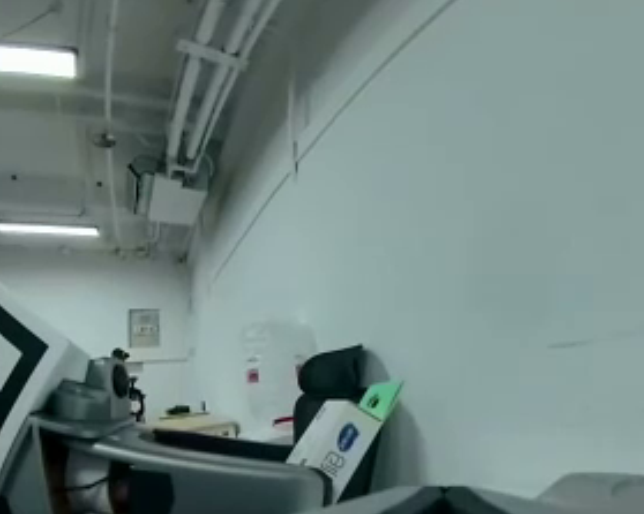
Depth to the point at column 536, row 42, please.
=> 67.2 centimetres.
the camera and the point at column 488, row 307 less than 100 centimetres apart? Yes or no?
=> Yes.
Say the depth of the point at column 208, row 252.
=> 417.8 centimetres.
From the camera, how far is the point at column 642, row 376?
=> 38.7 centimetres.
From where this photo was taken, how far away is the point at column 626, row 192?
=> 46.1 centimetres.
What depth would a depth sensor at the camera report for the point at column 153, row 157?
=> 347.7 centimetres.
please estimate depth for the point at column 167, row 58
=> 297.9 centimetres.
